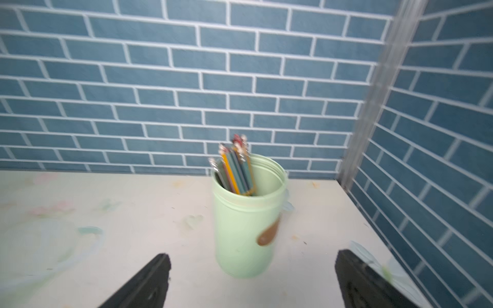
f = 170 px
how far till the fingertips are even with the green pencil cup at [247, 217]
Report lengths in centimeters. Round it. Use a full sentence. Counting only the direction the gripper points, the green pencil cup at [247, 217] is ahead of the jaw tips by 10 centimeters.
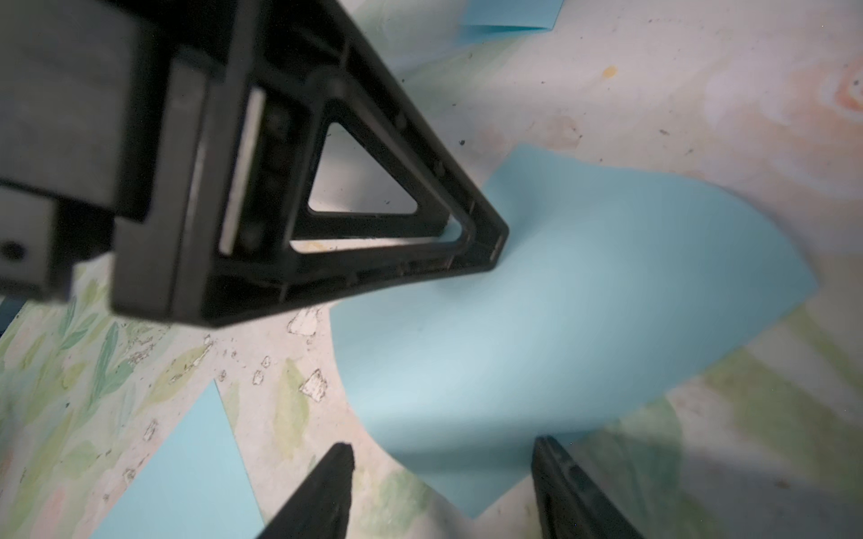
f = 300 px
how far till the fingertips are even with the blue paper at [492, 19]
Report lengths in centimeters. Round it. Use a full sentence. Counting only the direction the gripper points, the blue paper at [492, 19] is ahead of the jaw tips by 16 centimeters.
